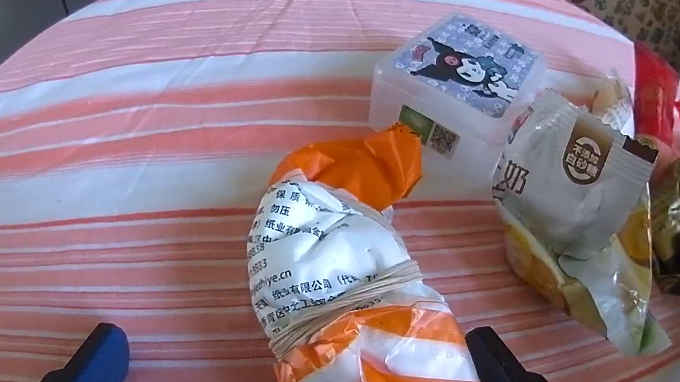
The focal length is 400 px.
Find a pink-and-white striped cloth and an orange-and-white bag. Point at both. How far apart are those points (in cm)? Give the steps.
Pink-and-white striped cloth: at (97, 182), depth: about 15.3 cm
Orange-and-white bag: at (373, 366), depth: about 7.7 cm
Difference in the image plane: about 10.8 cm
Depth difference = 15.3 - 7.7 = 7.6 cm
Total distance = sqrt(difference in the image plane^2 + depth difference^2) = sqrt(10.8^2 + 7.6^2) = 13.2 cm
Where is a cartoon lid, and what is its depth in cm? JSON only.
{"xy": [474, 63], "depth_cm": 14.7}
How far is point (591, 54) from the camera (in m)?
0.236
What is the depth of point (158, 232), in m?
0.138
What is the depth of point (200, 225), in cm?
14.0
